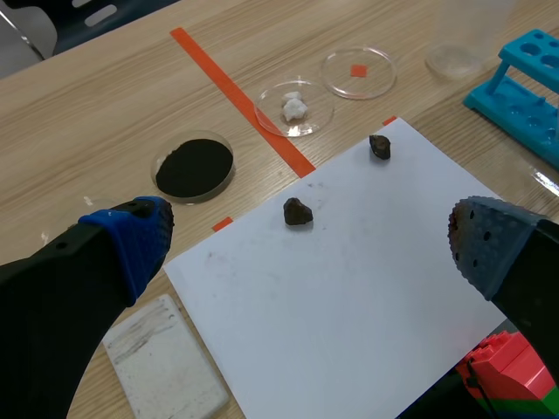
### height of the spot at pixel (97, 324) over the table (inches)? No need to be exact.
about 8 in

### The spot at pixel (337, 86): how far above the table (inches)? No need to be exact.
about 0 in

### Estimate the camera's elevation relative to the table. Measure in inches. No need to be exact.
about 12 in

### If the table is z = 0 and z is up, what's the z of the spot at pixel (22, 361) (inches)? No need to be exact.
about 9 in

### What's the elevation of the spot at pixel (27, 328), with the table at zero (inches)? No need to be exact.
about 9 in

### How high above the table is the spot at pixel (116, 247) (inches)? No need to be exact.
about 9 in

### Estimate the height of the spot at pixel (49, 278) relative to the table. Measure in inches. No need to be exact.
about 9 in

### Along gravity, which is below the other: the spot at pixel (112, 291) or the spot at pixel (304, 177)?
the spot at pixel (304, 177)

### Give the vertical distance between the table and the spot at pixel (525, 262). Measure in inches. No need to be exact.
about 9 in

